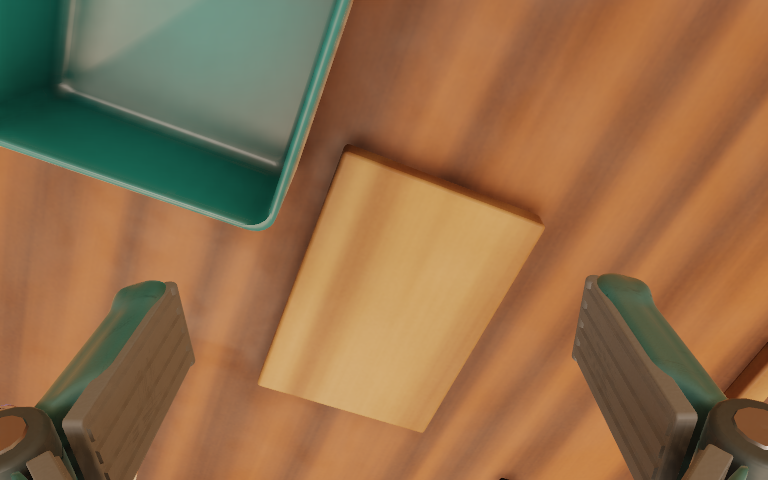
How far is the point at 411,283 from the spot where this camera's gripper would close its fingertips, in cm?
10.5

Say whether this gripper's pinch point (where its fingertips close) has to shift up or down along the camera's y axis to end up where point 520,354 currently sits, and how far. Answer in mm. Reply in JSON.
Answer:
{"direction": "down", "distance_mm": 38}

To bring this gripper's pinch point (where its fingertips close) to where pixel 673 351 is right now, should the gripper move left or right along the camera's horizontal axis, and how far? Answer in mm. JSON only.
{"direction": "right", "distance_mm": 55}

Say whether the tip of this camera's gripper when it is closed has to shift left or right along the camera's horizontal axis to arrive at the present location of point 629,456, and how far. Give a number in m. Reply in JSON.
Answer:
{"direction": "right", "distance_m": 0.049}

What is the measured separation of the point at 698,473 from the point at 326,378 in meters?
0.202

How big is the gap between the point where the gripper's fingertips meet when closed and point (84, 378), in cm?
6.5

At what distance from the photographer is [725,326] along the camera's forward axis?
26.4 cm

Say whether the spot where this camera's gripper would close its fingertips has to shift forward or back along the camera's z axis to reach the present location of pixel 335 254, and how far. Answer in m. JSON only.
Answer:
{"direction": "forward", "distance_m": 0.098}

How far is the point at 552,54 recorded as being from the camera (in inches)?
8.10

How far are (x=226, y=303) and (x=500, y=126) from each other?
5.88 inches

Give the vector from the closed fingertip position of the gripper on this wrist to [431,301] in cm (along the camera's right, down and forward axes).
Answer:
(2.2, 0.8, 10.9)

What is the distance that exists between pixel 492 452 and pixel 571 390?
0.059 m

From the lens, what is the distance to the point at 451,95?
8.39 inches

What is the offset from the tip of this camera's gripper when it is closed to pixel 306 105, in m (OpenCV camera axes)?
(-0.023, -0.059, 0.028)

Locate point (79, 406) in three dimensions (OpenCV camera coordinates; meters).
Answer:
(-0.053, 0.029, 0.095)

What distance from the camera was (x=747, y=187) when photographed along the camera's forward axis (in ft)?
0.756

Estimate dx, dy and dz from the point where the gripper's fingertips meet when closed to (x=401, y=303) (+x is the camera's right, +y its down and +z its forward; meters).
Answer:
(0.009, 0.009, 0.109)

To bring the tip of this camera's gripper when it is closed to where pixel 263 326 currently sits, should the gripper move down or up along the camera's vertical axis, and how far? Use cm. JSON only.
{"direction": "down", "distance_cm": 2.3}

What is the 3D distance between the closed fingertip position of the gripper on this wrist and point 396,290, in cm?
10.6

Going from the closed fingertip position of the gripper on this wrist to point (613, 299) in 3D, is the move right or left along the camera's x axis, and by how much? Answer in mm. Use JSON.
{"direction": "right", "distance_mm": 50}
